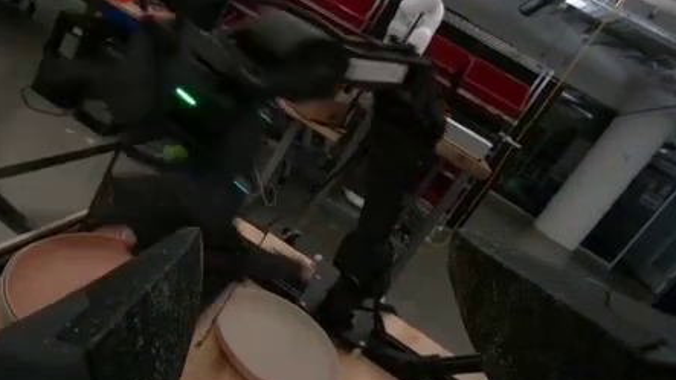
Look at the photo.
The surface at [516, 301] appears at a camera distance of 8.5 centimeters.
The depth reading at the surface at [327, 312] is 78.9 centimeters.
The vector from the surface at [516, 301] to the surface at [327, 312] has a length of 72.7 centimeters.
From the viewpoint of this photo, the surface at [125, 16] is 287.3 centimeters away.
